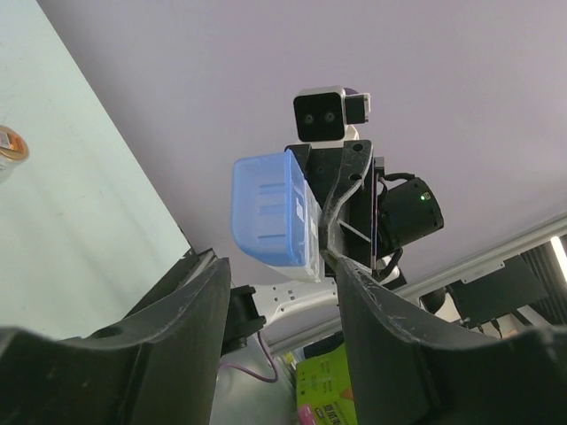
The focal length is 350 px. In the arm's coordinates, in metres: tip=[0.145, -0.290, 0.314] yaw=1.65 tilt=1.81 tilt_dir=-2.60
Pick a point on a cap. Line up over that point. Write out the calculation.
Cap: at (270, 208)
Spot straight below the gripper: (282, 256)
Offset right in the image: about -0.029 m
Offset up in the image: about -0.025 m (as if seen from straight overhead; perspective puts the point's pixel above the landing spot)
Image right, in the arm's axes = (cos(yaw), sin(yaw)) = (cos(1.65), sin(1.65)) = (-0.079, 0.997)
Image up, in the arm's axes = (-sin(yaw), cos(yaw)) = (-0.997, -0.079)
Move = offset right * image right + offset up * image up = -0.029 * (-0.079, 0.997) + (-0.025) * (-0.997, -0.079) = (0.027, -0.027) m
New position = tip + move = (0.145, -0.290) + (0.027, -0.027) = (0.172, -0.317) m
Length of the move = sqrt(0.027^2 + (-0.027)^2) = 0.038 m
Lined up before the move (within 0.02 m)? 0.038 >= 0.02, so no
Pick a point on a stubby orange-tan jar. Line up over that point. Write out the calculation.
Stubby orange-tan jar: at (10, 146)
Spot straight below the gripper: (282, 256)
Offset right in the image: about -0.140 m
Offset up in the image: about 0.185 m
Image right, in the arm's axes = (cos(yaw), sin(yaw)) = (cos(1.65), sin(1.65)) = (-0.079, 0.997)
Image up, in the arm's axes = (-sin(yaw), cos(yaw)) = (-0.997, -0.079)
Move = offset right * image right + offset up * image up = -0.140 * (-0.079, 0.997) + 0.185 * (-0.997, -0.079) = (-0.173, -0.154) m
New position = tip + move = (0.145, -0.290) + (-0.173, -0.154) = (-0.028, -0.444) m
Length of the move = sqrt((-0.173)^2 + (-0.154)^2) = 0.232 m
Lined up before the move (within 0.02 m)? 0.232 >= 0.02, so no
